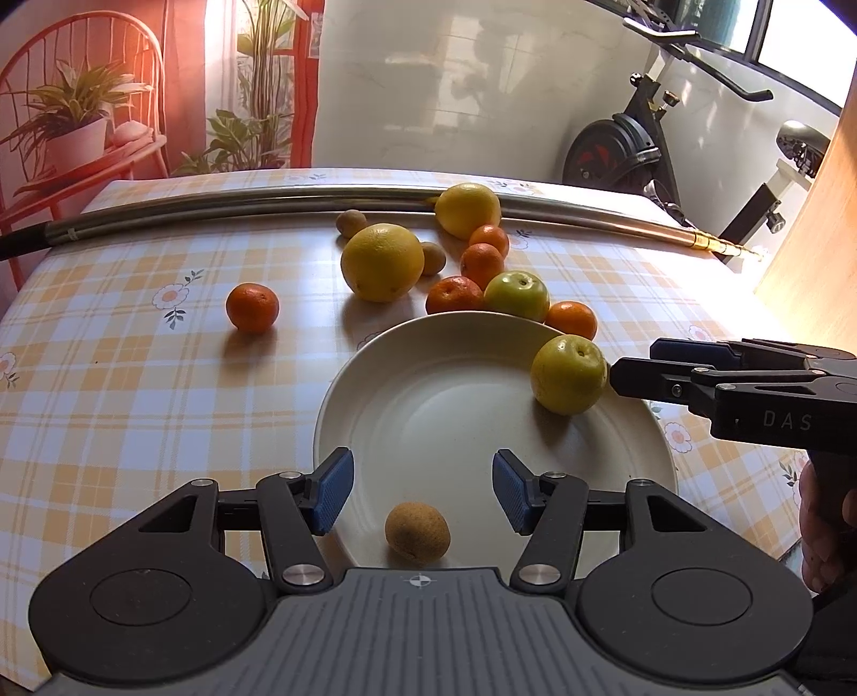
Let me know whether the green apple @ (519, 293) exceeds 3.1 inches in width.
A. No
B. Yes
A. No
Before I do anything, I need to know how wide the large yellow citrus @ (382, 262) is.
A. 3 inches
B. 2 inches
B. 2 inches
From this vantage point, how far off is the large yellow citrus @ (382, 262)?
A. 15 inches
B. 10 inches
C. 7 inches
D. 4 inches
B. 10 inches
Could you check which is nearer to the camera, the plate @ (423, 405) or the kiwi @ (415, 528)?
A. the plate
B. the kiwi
B. the kiwi
